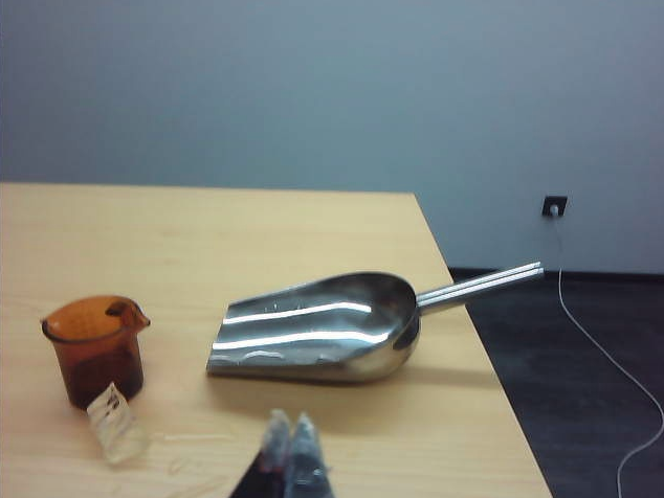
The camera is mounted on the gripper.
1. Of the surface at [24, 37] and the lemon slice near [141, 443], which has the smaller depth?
no lemon slice in view
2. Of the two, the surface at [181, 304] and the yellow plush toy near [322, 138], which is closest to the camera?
not in this picture
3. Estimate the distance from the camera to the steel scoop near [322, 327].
roughly 15.5 inches
